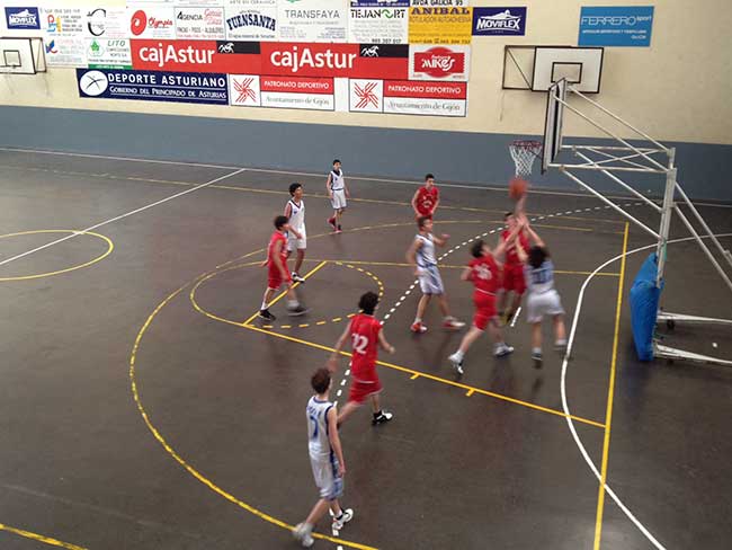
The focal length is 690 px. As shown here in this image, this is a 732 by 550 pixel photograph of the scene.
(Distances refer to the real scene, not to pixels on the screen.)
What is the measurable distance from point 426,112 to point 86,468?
17.1 meters

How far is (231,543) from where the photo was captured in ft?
21.6

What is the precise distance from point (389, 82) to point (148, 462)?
17.1 m

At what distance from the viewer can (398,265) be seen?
1448 centimetres

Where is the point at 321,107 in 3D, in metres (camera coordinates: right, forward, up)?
(-1.52, 23.38, 5.70)

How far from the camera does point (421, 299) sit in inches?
464

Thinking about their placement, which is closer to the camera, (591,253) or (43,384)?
(43,384)

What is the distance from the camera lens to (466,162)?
22172mm

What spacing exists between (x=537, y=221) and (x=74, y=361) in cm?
1191

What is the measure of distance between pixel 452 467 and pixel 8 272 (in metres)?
10.7

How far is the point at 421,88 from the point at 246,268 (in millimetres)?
10750

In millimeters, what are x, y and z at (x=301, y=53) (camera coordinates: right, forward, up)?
(-2186, 23156, 7470)

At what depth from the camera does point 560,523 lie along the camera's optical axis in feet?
22.5

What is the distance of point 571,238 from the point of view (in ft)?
53.7

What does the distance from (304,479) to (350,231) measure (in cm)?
1002

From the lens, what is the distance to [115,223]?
688 inches

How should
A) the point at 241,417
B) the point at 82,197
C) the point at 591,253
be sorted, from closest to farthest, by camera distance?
the point at 241,417
the point at 591,253
the point at 82,197

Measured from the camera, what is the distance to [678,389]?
9.42m

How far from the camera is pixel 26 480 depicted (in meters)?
7.58

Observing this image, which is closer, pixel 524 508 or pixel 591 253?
pixel 524 508

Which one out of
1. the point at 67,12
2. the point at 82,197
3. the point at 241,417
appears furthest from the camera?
the point at 67,12

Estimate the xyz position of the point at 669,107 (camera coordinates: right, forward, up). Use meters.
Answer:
(8.78, 19.84, 4.84)

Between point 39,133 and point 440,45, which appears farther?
point 39,133
